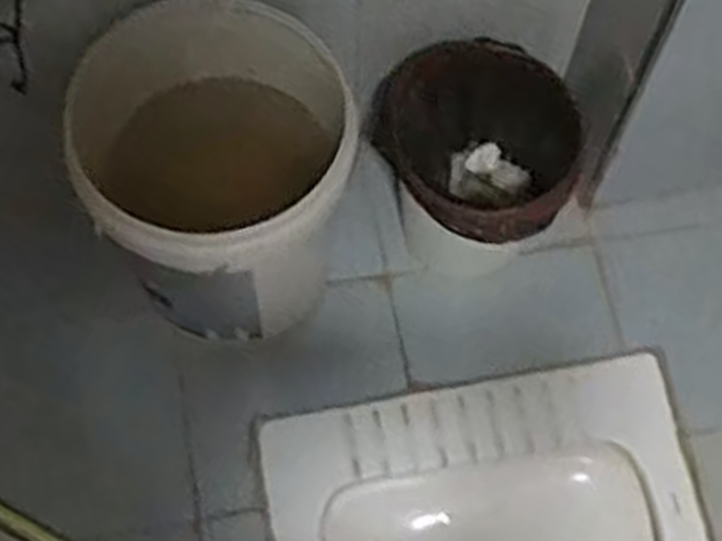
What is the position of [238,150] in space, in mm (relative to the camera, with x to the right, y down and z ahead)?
(-165, -161, 1475)

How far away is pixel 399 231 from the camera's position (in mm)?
1536

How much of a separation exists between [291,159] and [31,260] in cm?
38.0

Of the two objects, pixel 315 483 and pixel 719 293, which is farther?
pixel 719 293

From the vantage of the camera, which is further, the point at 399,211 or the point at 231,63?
the point at 399,211

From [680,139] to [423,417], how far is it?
1.748 ft

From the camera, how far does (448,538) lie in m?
1.444

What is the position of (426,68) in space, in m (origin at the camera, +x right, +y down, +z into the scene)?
(0.087, -0.263, 1.428)

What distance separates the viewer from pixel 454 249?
1518 mm

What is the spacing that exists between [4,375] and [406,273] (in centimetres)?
56.5

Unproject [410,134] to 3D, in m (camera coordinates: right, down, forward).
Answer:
(0.068, -0.182, 1.462)

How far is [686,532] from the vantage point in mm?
1377

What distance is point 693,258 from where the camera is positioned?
1.548m

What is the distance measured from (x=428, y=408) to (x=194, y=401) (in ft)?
1.038

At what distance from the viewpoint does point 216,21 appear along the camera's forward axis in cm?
132.7

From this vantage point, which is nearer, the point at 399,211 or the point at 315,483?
the point at 315,483

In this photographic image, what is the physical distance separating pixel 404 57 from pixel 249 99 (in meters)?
0.212

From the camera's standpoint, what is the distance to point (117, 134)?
1357mm

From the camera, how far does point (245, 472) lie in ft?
4.548

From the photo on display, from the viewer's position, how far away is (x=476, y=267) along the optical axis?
150.4 centimetres

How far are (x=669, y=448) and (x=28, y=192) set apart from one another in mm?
918
